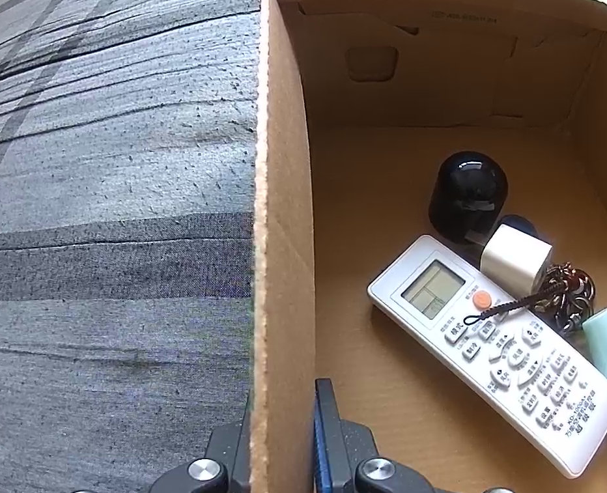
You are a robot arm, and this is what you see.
**How do the spot at 209,19 and the spot at 337,463 compare, which is closer to the camera?
[A] the spot at 209,19 [B] the spot at 337,463**
[B] the spot at 337,463

**In three-dimensional space, how far apart are the spot at 337,463 and the spot at 358,160?
[A] 8.8 cm [B] 19.3 cm**
[B] 19.3 cm

**What depth would a depth sensor at the camera report for the spot at 517,4?
[A] 34.2 cm [B] 130.7 cm [C] 66.8 cm [D] 17.5 cm**
[D] 17.5 cm

